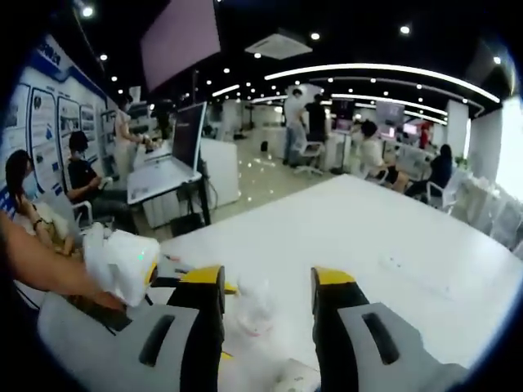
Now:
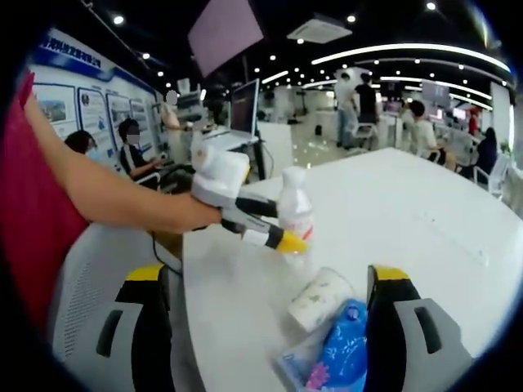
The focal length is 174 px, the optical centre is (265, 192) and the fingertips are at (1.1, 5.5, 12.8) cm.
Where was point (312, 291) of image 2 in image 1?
[286, 385]
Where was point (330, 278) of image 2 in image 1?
[303, 372]
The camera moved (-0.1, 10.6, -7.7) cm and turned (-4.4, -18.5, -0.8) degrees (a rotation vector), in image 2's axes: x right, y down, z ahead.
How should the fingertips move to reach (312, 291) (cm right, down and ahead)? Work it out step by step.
Same point in image 1: (286, 385)
Lens distortion: too large to triangulate
Depth by eye ≈ 18.8 cm
Right of the camera ≈ 6.0 cm
Down from the camera ≈ 12.6 cm
Offset = (right, down, depth) - fingertips = (6.0, 12.6, 18.8) - (1.1, 5.5, 12.8) = (4.9, 7.1, 6.0) cm
Between the fingers? no
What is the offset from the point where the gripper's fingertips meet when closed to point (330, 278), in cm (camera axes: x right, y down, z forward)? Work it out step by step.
Same point in image 1: (303, 372)
Lens distortion: too large to triangulate
Depth by eye ≈ 19.2 cm
Right of the camera ≈ 8.4 cm
Down from the camera ≈ 11.1 cm
Offset = (right, down, depth) - fingertips = (8.4, 11.1, 19.2) - (1.1, 5.5, 12.8) = (7.3, 5.6, 6.4) cm
Between the fingers? no
